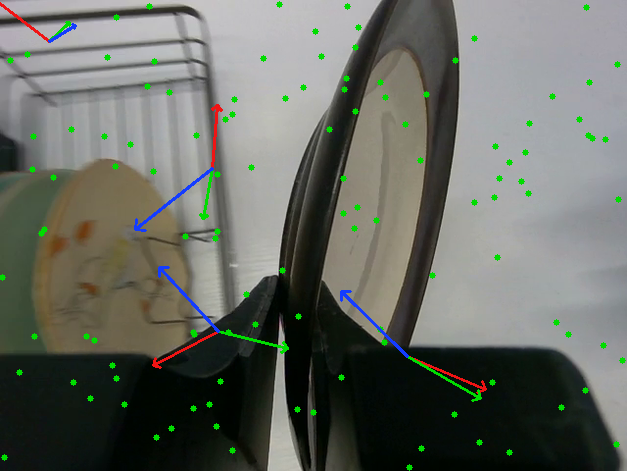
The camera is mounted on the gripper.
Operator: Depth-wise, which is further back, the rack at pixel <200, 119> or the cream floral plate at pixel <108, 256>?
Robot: rack
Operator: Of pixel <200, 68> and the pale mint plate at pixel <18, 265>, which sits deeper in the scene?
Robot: pixel <200, 68>
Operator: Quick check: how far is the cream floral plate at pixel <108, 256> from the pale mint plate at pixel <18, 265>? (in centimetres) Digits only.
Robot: 6
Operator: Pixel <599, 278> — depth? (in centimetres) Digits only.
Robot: 45
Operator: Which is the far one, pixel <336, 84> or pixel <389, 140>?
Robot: pixel <336, 84>
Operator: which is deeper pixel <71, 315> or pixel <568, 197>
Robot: pixel <568, 197>
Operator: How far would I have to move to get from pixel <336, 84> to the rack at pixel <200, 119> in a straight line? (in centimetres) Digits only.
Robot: 18
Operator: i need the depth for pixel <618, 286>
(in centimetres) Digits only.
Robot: 45
